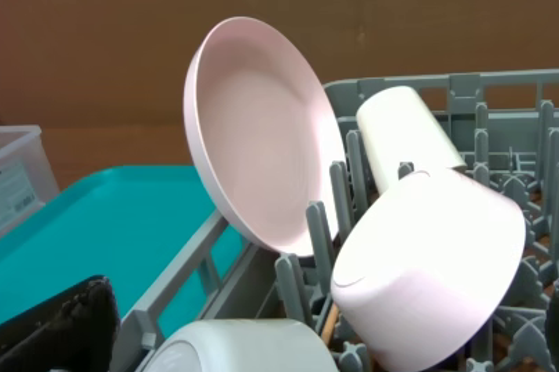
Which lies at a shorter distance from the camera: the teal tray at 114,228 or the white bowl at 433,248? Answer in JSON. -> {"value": "white bowl"}
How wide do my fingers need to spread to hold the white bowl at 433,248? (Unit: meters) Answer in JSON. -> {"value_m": 0.102}
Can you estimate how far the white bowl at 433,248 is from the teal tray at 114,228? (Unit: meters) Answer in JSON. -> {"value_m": 0.393}
